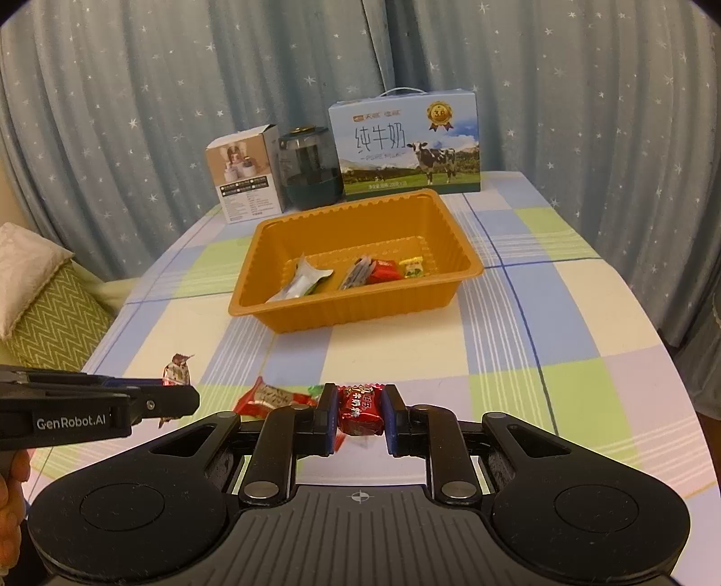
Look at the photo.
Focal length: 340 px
Between the green cushion at (71,324) and the candy at (359,412), the distance is 119.6 cm.
The orange tray at (399,226) measures 27.1 cm across.
The estimated distance from the black-and-white cow at (429,157) to the orange tray at (399,226) is 20.3 cm.
The black-and-white cow at (429,157) has a depth from the camera of 58.2 cm.
Comparing the green cushion at (71,324) and the orange tray at (399,226), the more distant object is the green cushion.
By my estimate, the candy at (359,412) is 12.2 cm from the camera.
